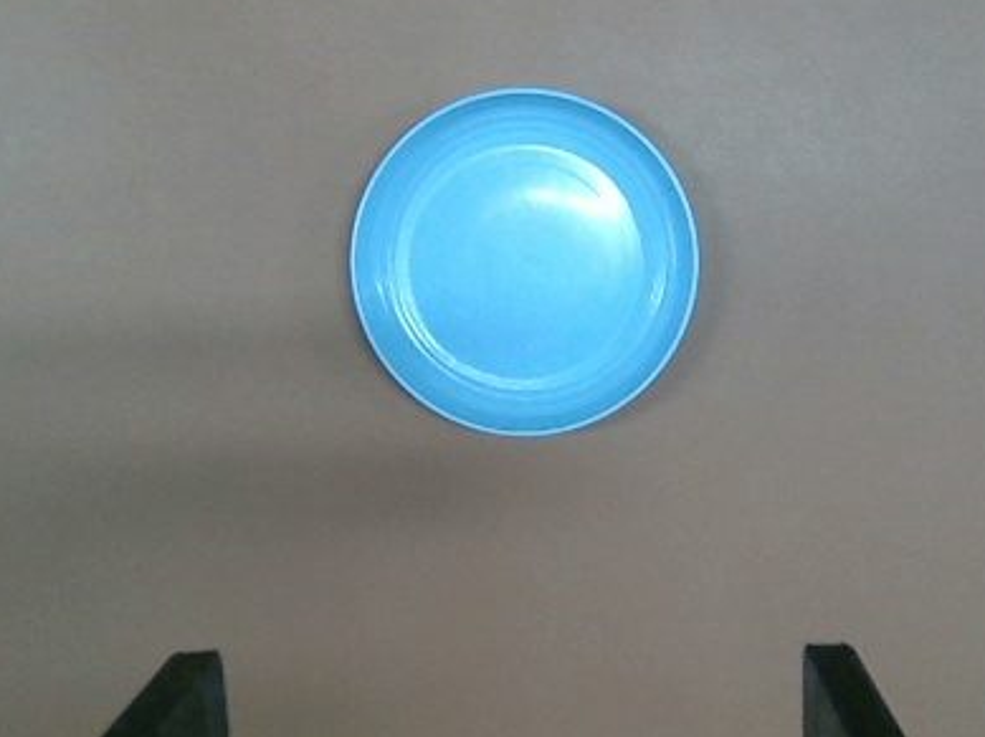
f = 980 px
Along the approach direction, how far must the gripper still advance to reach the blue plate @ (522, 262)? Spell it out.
Forty-two centimetres.
